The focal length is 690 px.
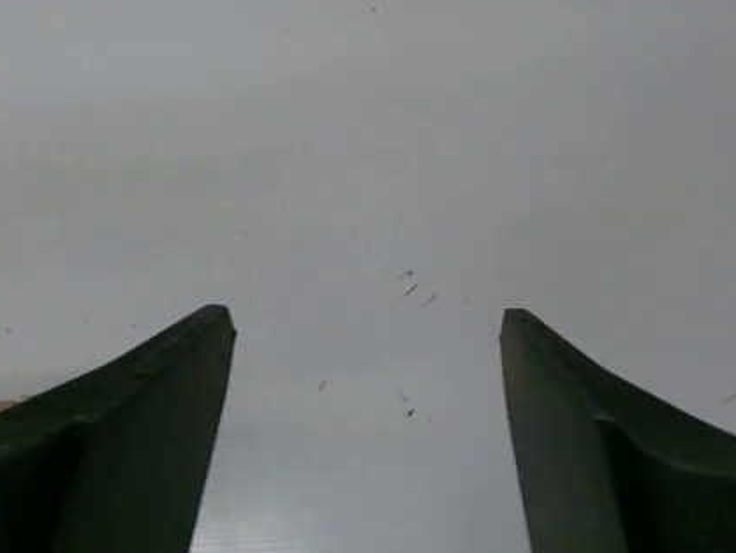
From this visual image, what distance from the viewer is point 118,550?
0.306 feet

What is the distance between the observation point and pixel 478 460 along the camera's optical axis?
392mm

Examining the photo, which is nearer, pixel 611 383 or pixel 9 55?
pixel 611 383

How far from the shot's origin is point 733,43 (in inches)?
19.53

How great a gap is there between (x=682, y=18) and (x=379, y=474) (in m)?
0.404

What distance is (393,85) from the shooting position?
19.76 inches

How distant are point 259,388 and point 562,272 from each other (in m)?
0.200

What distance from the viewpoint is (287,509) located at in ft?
1.278

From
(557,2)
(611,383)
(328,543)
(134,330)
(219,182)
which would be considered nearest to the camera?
(611,383)

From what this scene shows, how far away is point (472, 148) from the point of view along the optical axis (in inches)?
18.68

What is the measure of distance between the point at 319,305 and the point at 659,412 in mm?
354

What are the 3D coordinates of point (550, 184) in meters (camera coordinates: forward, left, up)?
(0.459, -0.123, 0.062)

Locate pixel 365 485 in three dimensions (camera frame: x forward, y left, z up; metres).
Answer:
(0.392, 0.001, -0.116)

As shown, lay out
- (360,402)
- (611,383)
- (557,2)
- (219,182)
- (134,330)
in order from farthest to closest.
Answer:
(557,2) > (219,182) > (134,330) > (360,402) > (611,383)

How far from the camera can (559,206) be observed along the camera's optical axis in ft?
1.483

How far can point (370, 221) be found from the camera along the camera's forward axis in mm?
458

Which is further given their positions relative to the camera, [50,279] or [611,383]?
[50,279]

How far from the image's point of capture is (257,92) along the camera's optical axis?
508 mm

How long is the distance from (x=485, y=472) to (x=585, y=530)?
315 mm

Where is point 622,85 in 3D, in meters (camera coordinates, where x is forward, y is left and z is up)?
(0.487, -0.185, 0.139)

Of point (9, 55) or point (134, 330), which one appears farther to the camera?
point (9, 55)

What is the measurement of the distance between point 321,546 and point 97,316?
0.656 feet

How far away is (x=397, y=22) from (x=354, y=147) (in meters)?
0.120
